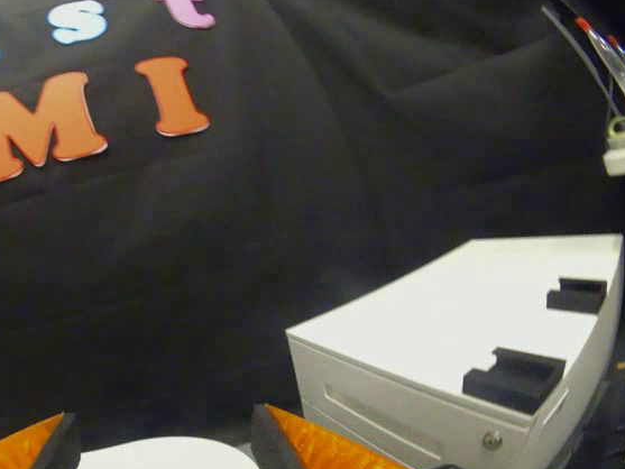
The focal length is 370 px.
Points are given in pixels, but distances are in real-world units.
Prompt: Say how far the spot at (127,11) is from the spot at (103,351).
Response: 106.0 cm.

Prompt: What depth does the camera see the spot at (103,351) at?
Response: 70.9 cm.

Prompt: Can you see whether the spot at (159,72) or the spot at (333,127) is farther from the camera?
Response: The spot at (333,127).

Prompt: Depth to the spot at (127,11), please.
Response: 76.1 cm.

Prompt: From where this photo was taken, how far away is the spot at (229,121)?
Response: 87.5 cm.

Prompt: How far away from the viewer does the spot at (198,301) sit?
Response: 81.6 cm.

